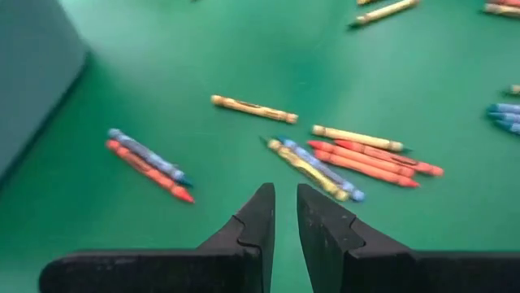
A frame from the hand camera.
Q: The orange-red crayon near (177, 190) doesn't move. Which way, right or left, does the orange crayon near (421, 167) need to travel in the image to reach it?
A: left
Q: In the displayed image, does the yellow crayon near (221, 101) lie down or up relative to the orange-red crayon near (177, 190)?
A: up
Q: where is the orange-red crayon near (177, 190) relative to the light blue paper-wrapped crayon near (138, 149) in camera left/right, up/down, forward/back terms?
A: 3.8 centimetres to the right, 3.4 centimetres down, 1.2 centimetres back
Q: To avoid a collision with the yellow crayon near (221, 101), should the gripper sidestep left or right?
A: right
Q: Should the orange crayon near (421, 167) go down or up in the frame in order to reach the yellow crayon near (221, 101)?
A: up
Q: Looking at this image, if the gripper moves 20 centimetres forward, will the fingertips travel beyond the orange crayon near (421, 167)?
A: yes
